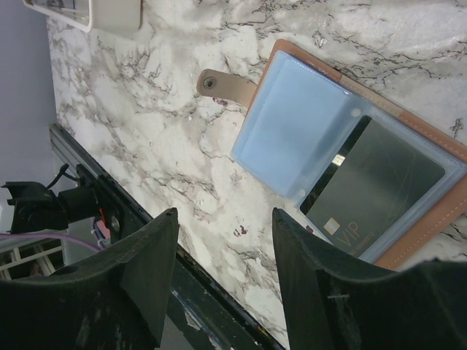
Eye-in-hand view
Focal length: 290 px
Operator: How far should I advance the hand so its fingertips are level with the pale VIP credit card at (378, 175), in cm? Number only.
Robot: 2.9
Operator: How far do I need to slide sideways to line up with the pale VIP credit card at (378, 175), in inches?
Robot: right by 3.6
